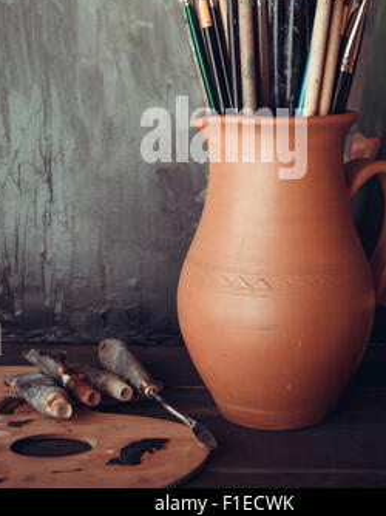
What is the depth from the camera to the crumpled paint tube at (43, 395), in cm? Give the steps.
Edges: (18, 374), (71, 417)
Physical size parallel to the image plane: about 5.4 cm
Size in pixels = sqrt((71 - 18)^2 + (417 - 374)^2) = 68 px
Focal length: about 800 px
Distance = focal length * physical size / size in pixels = 800 * 5.4 / 68 = 63.5 cm
